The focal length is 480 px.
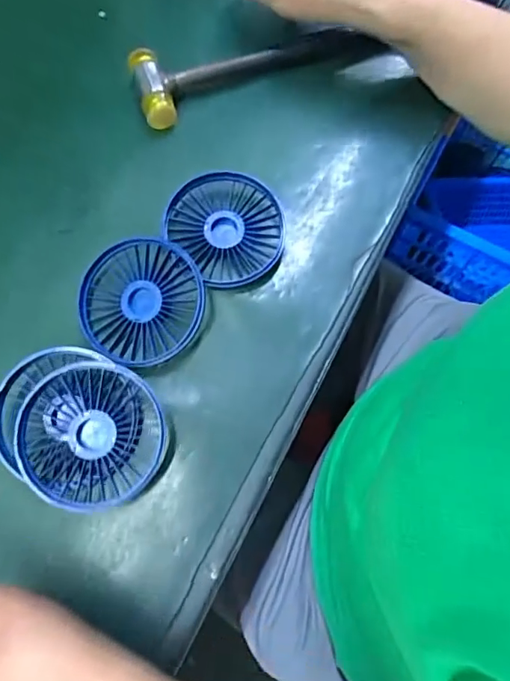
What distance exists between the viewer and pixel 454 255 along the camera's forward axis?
817mm

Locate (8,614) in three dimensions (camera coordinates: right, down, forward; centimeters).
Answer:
(-11.8, 13.1, 23.3)

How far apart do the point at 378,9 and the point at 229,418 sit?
0.987 feet

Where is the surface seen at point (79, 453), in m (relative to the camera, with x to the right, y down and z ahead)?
(-0.108, 0.070, 0.300)

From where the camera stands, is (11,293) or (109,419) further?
(11,293)

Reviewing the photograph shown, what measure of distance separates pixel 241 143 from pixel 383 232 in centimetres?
13.5

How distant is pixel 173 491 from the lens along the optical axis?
31.1cm

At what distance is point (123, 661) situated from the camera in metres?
0.244

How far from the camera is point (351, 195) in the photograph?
1.242ft

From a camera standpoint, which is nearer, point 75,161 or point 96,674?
point 96,674

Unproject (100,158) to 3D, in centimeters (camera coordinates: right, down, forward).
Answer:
(-12.7, -15.0, 39.9)

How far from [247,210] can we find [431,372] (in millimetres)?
177

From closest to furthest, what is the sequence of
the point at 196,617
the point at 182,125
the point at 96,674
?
the point at 96,674, the point at 196,617, the point at 182,125

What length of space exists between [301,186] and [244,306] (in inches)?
4.35

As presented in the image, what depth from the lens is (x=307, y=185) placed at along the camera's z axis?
1.247 ft

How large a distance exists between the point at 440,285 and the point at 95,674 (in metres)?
0.817

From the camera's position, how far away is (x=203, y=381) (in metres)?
0.336

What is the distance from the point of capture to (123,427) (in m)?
0.306

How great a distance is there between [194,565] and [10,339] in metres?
0.212

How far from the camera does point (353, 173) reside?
1.263 ft

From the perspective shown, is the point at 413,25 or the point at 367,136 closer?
the point at 413,25

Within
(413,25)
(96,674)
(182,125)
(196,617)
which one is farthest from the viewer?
(182,125)

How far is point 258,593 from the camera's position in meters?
0.436
